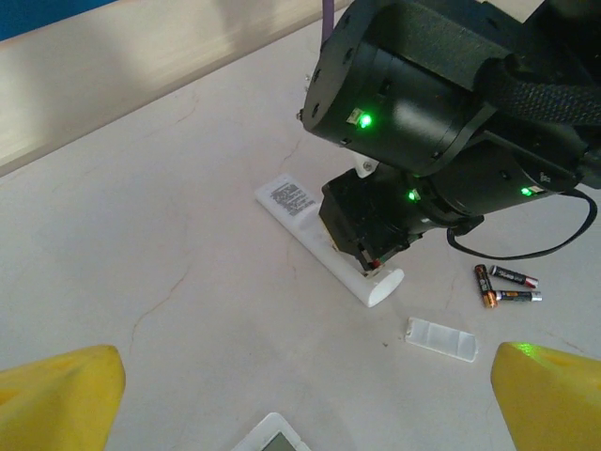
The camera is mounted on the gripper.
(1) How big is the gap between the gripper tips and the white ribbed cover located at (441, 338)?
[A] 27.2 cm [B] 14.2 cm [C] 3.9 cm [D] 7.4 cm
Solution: [A]
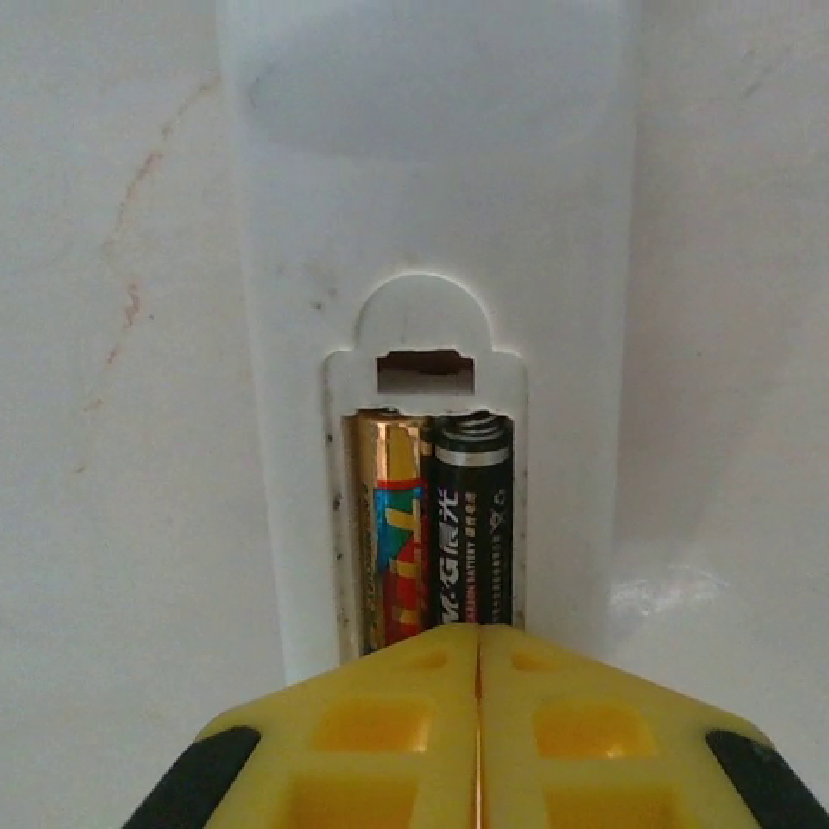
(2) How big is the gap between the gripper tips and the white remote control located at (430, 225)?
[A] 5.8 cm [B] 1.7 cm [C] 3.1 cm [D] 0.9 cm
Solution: [A]
